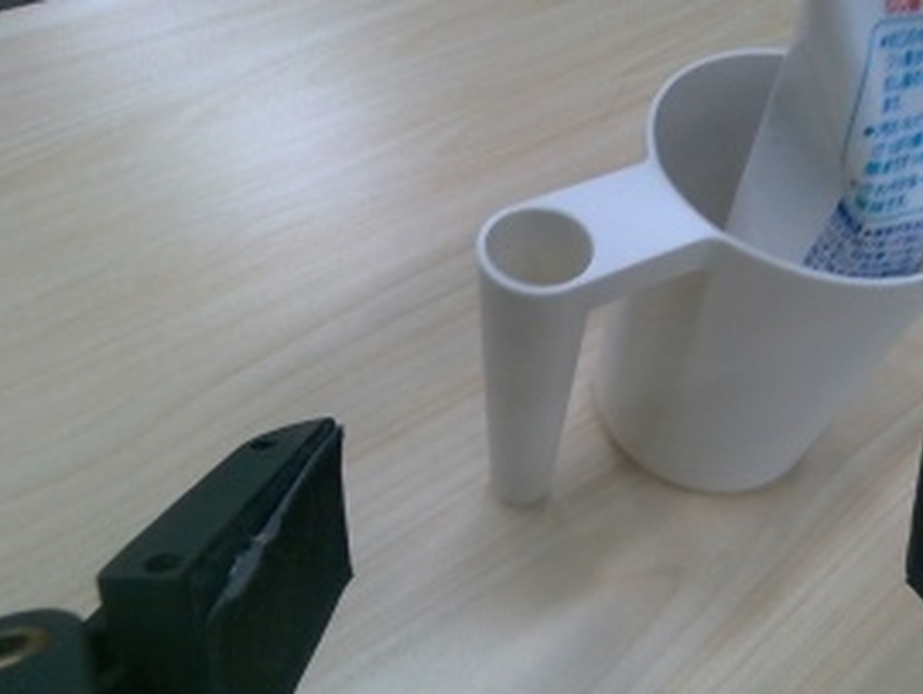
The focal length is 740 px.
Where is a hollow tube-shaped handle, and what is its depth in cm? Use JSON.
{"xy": [606, 237], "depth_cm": 13.5}
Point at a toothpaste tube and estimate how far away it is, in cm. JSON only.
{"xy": [907, 73], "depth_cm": 11.9}
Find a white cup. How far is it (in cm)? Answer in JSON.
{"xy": [746, 336], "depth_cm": 15.6}
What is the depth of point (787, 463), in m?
0.212
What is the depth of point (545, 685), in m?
0.188
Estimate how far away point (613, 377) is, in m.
0.206
